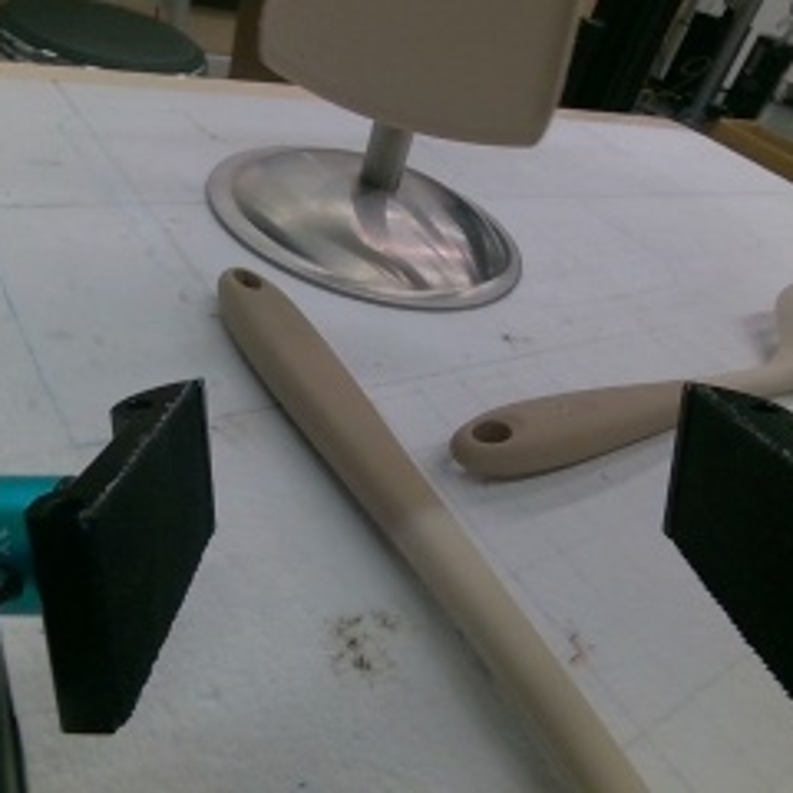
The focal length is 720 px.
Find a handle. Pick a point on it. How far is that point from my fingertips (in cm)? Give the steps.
Where the fingertips would meet: at (434, 443), depth ~ 11.4 cm
Handle: at (292, 358), depth ~ 21.1 cm
Forward = object depth - fingertip depth = 21.1 - 11.4 = 9.7 cm
Right of the fingertips ~ -3.4 cm
Down from the fingertips ~ -1.8 cm
Total distance = sqrt(forward**2 + right**2 + down**2) = sqrt(9.7**2 + (-3.4)**2 + (-1.8)**2) = 10.4 cm
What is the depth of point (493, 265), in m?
0.32
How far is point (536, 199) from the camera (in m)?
0.42
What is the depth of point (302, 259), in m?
0.28
